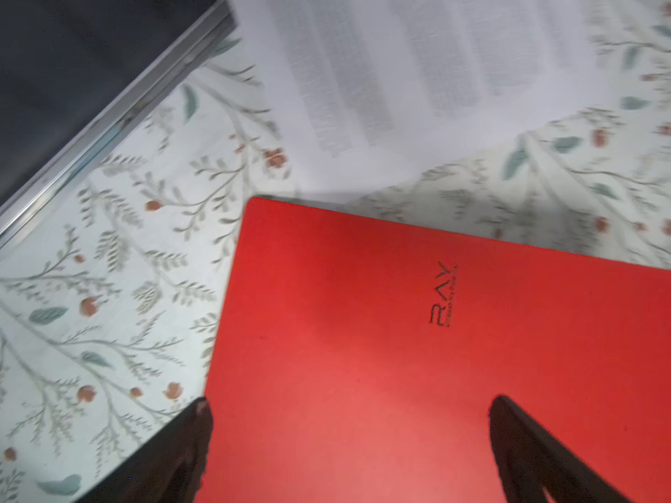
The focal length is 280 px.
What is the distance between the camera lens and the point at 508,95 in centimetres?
24.0

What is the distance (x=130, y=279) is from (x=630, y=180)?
1.415 ft

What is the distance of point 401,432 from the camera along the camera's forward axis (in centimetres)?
17.1

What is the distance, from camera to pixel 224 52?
22.3cm

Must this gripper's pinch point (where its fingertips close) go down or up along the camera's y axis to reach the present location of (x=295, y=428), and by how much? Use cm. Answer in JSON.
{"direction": "down", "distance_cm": 5.5}

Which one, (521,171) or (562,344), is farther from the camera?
(521,171)

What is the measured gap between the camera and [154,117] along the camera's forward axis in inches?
8.59

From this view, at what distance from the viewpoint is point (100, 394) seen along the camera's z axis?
210 millimetres

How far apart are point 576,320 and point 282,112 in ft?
0.797

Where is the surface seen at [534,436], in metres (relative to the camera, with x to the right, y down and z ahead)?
(0.053, 0.046, 0.072)

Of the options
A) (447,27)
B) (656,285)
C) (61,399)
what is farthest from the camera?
(447,27)

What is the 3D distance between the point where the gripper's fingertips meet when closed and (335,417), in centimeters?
9.7

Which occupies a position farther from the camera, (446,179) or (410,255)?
(446,179)

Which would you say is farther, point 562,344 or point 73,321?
point 73,321

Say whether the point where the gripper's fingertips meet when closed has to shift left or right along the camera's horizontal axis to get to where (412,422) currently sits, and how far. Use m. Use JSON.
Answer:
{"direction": "right", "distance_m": 0.043}

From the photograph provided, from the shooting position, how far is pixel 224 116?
22.2 cm

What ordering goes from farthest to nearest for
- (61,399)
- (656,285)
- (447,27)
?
(447,27)
(61,399)
(656,285)

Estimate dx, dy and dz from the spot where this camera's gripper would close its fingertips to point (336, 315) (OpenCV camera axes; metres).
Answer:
(-0.003, -0.011, 0.094)

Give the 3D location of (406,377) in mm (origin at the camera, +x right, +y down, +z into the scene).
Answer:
(45, 73, 174)

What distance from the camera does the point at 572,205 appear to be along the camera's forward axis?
242 mm

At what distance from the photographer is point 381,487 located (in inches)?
6.69

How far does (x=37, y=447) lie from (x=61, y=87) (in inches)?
9.44

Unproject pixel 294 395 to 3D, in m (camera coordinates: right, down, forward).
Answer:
(-0.026, 0.088, 0.186)

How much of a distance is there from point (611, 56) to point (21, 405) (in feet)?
1.788

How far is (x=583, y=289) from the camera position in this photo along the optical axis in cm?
16.7

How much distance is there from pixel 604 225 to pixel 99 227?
0.415 meters

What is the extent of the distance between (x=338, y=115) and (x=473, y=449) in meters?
0.235
